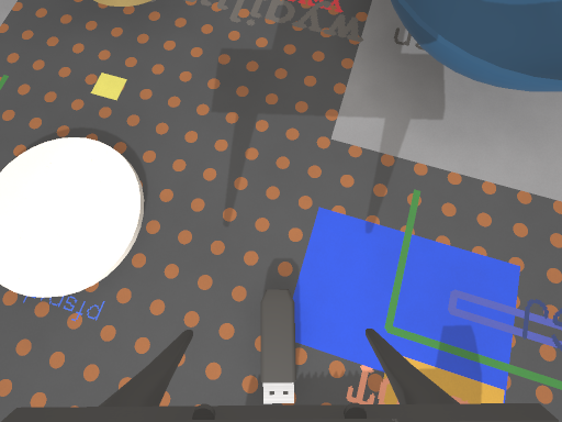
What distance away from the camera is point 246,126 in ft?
0.563

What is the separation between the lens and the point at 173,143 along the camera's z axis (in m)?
0.170

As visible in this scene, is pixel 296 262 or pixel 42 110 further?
pixel 42 110

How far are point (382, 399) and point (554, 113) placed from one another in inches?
7.36

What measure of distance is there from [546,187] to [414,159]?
72 mm

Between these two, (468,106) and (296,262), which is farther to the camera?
(468,106)

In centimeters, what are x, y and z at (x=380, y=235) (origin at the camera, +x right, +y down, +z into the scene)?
(5.3, 1.3, 15.4)

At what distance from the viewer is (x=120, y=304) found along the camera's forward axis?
148 millimetres

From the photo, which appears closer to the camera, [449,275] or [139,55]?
[449,275]

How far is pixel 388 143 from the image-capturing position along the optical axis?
16.7 centimetres

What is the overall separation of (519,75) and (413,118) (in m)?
0.051

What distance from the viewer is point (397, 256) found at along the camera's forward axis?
15.1 centimetres

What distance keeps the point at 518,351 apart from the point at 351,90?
162mm

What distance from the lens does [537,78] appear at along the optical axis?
12.7cm

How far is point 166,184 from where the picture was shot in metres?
0.164

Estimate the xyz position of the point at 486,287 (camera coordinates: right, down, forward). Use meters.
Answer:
(0.104, 0.039, 0.147)

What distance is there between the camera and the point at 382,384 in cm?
13.7

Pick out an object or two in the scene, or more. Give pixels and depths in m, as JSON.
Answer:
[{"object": "coaster", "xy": [66, 217], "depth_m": 0.156}, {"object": "plug", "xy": [278, 346], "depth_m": 0.133}]
